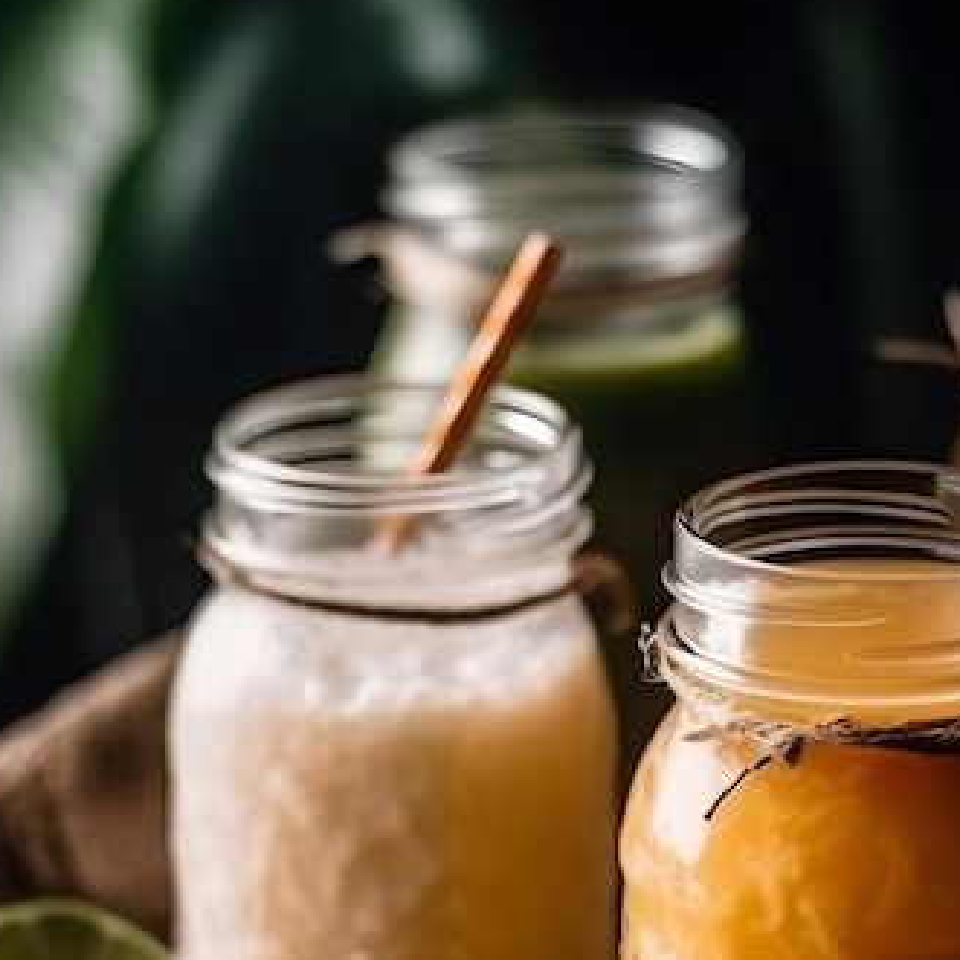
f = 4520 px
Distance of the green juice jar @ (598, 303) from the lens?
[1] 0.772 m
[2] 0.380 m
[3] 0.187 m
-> 1
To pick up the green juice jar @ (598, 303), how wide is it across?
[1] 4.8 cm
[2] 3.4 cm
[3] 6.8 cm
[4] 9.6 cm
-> 3
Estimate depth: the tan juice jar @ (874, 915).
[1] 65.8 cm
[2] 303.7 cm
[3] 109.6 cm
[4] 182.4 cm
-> 1
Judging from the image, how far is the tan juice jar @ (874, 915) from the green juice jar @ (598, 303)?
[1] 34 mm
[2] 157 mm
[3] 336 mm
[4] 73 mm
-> 2
